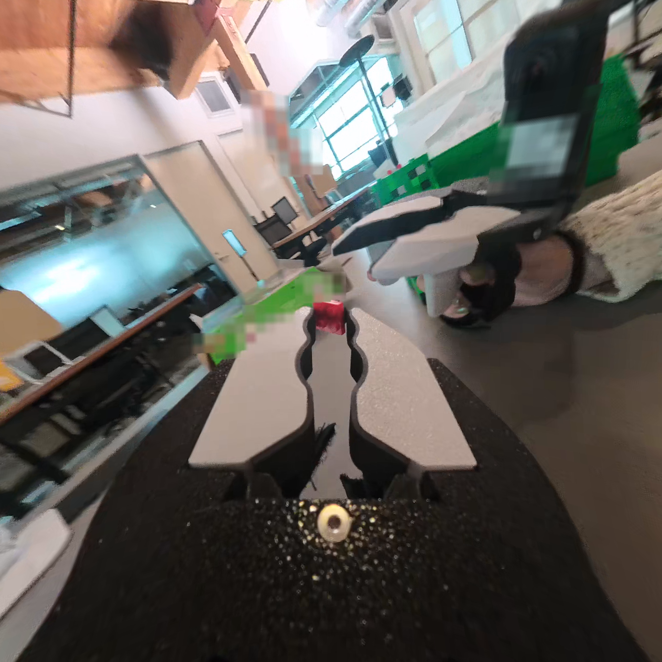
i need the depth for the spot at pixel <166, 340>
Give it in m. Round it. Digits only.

3.83

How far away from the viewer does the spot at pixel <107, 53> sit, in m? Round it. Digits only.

3.27

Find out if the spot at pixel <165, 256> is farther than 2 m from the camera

Yes.

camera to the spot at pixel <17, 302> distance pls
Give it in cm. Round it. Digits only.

115

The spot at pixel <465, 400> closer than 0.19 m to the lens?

Yes.

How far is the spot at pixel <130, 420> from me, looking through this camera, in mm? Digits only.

1840

